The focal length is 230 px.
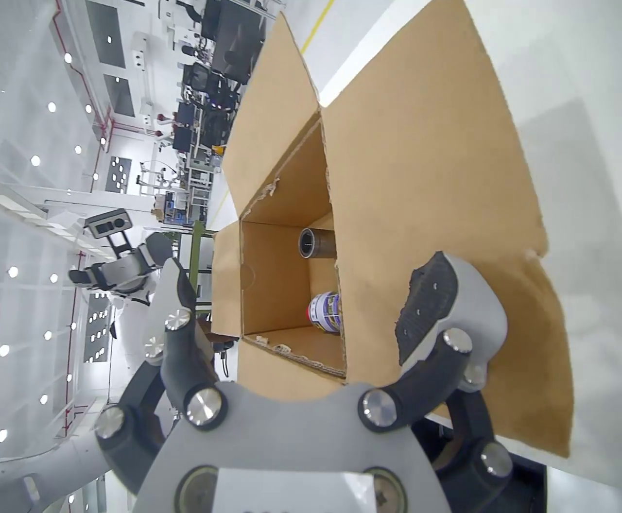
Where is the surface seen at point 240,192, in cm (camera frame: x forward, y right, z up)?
(44.4, -12.9, 10.5)

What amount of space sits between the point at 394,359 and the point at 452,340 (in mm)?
77

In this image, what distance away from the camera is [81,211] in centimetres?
476.1

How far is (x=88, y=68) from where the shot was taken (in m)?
4.75

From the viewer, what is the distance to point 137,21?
402.2 centimetres

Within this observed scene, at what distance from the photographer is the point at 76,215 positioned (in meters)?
4.69

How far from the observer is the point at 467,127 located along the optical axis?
0.11m

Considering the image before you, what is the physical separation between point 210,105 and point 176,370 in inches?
184.66

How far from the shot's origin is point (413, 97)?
0.13 metres

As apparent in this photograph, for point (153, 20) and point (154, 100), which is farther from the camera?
point (154, 100)

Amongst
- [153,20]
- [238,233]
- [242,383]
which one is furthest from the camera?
[153,20]

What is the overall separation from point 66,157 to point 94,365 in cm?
482.0

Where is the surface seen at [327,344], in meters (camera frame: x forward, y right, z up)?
(0.312, 0.028, -0.133)

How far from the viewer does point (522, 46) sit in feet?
0.64

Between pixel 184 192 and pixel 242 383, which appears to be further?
pixel 184 192

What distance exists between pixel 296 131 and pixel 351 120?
3.63 inches

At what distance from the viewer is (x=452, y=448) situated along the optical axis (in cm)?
6.5

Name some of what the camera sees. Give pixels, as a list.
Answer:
- cylinder (312,242)
